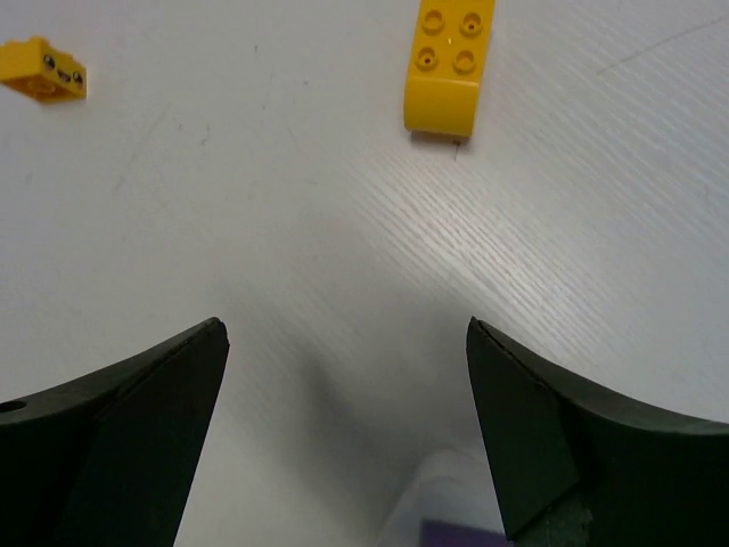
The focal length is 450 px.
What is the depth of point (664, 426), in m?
0.064
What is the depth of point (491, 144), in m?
0.220
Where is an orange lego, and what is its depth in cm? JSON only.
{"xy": [43, 68], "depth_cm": 24.1}
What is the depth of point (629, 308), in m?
0.206
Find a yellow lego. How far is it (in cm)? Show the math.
Position in the image: (450, 62)
Endpoints: (410, 59), (483, 72)
Apparent size = sqrt((483 - 410)**2 + (72 - 59)**2) = 74 px
Actual size ~ 3.1 cm
Depth = focal length * actual size / apparent size = 450 * 3.1 / 74 = 18.9 cm
